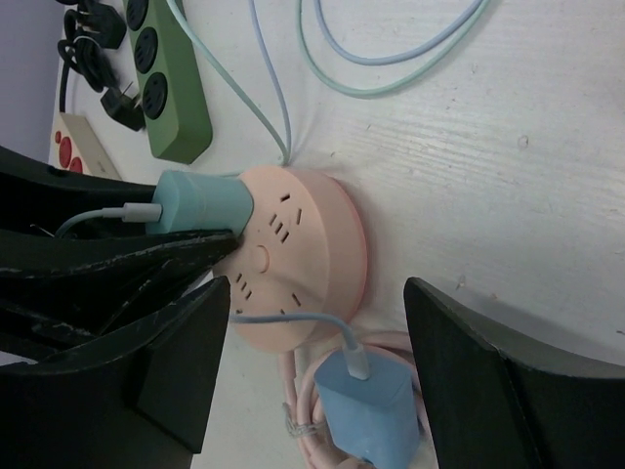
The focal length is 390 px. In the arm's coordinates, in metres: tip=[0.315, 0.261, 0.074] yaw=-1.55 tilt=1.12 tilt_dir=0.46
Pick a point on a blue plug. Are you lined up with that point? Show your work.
Blue plug: pixel (372, 419)
Where the gripper would land if lowered vertically: (397, 282)
Error right in the picture ≈ 0.008 m, ignoring height (the point only appears left of the landing spot because of the viewpoint)
Error up in the picture ≈ -0.055 m
Picture right, in the arm's axes = (cos(yaw), sin(yaw)) = (cos(-1.55), sin(-1.55)) = (0.021, -1.000)
Picture up, in the arm's axes = (-sin(yaw), cos(yaw)) = (1.000, 0.021)
Move = error right × picture right + error up × picture up = 0.008 × (0.021, -1.000) + (-0.055) × (1.000, 0.021) = (-0.055, -0.009) m
New position = tip + move = (0.315, 0.261) + (-0.055, -0.009) = (0.260, 0.252) m
Length of the move = √((-0.055)² + (-0.009)²) = 0.056 m
Lined up (within 0.02 m)? 0.056 ≥ 0.02, so no
